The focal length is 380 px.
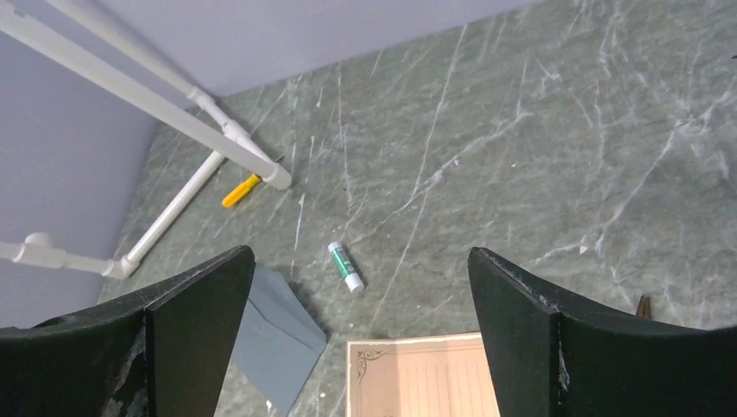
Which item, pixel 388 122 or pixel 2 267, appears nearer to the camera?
pixel 388 122

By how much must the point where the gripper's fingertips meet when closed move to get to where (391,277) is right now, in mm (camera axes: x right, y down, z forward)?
(28, 77, 360)

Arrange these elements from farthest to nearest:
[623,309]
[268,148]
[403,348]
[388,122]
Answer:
[268,148] → [388,122] → [403,348] → [623,309]

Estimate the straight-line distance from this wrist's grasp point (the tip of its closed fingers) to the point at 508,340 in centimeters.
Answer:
6.5

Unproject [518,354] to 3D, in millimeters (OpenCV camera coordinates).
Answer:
(38, 39, 99)

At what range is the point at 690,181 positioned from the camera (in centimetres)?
39.7

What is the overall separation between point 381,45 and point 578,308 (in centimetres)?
67.9

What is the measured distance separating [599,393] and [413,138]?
0.533 meters

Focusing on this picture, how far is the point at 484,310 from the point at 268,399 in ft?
1.624

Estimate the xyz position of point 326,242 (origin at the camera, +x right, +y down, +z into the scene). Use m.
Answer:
(-0.075, 0.055, 0.579)

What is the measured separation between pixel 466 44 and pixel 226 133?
0.477 meters

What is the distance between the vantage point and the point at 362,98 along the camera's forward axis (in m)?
0.657

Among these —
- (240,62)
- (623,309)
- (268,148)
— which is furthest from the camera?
(240,62)

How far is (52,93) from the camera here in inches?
30.63

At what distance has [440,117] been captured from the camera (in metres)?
0.570

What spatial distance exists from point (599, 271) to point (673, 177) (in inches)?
5.13

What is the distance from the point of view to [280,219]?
0.640 metres

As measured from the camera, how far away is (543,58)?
528mm

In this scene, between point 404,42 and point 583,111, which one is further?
point 404,42

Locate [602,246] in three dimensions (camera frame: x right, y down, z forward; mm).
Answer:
(249, 43, 411)

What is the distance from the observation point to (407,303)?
1.595 feet

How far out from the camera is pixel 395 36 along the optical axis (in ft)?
2.168

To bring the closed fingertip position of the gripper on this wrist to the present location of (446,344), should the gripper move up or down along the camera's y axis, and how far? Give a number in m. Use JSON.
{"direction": "down", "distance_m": 0.144}

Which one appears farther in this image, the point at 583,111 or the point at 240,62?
the point at 240,62

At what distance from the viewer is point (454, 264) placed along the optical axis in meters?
0.477

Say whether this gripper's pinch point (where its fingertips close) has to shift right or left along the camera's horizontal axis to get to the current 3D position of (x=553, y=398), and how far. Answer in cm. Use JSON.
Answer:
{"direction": "right", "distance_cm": 4.4}

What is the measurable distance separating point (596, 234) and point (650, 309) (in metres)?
0.089
